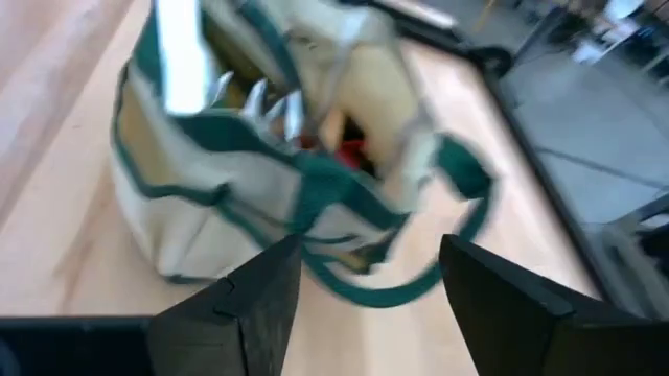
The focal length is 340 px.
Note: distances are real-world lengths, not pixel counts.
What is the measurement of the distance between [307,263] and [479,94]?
1.732 ft

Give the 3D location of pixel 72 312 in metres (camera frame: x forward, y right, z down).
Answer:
(0.190, -0.149, 0.069)

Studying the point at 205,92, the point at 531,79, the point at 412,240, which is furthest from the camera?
the point at 531,79

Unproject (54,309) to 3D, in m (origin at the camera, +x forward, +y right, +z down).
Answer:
(0.187, -0.158, 0.067)

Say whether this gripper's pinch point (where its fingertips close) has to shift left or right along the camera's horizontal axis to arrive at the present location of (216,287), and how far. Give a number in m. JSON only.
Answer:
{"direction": "left", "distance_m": 0.035}

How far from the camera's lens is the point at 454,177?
0.183 metres

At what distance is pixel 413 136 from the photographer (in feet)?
0.640

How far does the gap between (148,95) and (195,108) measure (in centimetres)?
2.6

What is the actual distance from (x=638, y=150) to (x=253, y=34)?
407.5cm

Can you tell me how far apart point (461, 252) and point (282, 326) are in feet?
0.165

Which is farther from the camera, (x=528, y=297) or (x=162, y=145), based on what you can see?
(x=162, y=145)

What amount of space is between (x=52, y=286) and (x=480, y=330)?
229 mm

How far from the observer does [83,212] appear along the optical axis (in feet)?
0.732

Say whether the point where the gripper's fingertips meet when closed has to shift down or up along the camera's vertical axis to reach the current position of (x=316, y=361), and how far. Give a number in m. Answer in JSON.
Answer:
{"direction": "down", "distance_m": 0.096}

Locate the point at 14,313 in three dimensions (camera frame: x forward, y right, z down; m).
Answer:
(0.180, -0.173, 0.066)

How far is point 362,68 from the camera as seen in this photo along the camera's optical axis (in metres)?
0.253

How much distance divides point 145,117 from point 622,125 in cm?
437.8

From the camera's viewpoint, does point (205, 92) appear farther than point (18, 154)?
No

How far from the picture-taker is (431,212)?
35.7cm

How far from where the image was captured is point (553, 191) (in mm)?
452

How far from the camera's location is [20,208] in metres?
0.210

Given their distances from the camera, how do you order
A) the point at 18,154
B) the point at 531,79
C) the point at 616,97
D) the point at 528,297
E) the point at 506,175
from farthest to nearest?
the point at 616,97, the point at 531,79, the point at 506,175, the point at 18,154, the point at 528,297

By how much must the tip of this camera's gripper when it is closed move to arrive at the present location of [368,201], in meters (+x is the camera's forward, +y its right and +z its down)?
(0.036, 0.003, -0.014)

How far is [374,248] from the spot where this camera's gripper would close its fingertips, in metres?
0.070

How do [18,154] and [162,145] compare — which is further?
[18,154]

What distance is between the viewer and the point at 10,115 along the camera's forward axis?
0.243m

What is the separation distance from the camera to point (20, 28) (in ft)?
0.953
